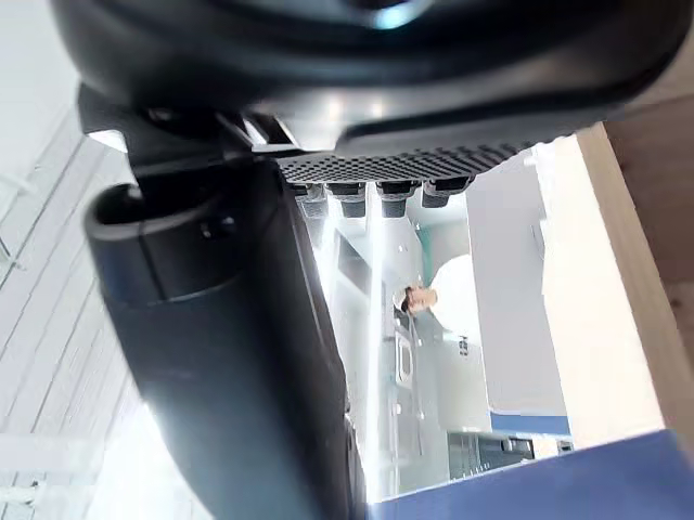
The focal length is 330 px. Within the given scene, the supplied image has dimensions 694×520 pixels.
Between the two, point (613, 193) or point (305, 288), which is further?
point (613, 193)

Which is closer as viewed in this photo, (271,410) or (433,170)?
(271,410)

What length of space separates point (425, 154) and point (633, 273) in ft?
0.614

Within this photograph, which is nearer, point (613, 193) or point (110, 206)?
point (110, 206)

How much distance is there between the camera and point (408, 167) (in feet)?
0.281

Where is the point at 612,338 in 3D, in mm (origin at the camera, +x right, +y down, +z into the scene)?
(192, 55, 240)

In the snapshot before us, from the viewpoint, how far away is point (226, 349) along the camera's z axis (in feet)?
0.169

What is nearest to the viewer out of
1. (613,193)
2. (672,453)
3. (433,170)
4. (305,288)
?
(305,288)

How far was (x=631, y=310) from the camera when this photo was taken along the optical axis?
0.194 m

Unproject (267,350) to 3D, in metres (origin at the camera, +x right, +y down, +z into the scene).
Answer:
(-0.014, 0.015, 0.055)

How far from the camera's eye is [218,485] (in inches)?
2.41

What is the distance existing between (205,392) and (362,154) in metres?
0.052

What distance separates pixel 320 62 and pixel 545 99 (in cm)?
3.3

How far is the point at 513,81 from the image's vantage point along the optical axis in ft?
0.148

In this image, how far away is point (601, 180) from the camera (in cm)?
21.9

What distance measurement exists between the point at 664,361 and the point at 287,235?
0.202 meters

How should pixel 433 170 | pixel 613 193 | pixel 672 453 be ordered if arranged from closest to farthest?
1. pixel 433 170
2. pixel 672 453
3. pixel 613 193

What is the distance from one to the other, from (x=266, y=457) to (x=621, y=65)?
0.085 m

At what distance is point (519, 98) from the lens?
1.86 inches

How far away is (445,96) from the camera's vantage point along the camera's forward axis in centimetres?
4.7

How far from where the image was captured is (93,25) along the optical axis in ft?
0.124

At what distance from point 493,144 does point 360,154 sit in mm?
26

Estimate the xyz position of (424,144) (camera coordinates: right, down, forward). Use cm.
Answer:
(1.3, -2.2, 6.1)
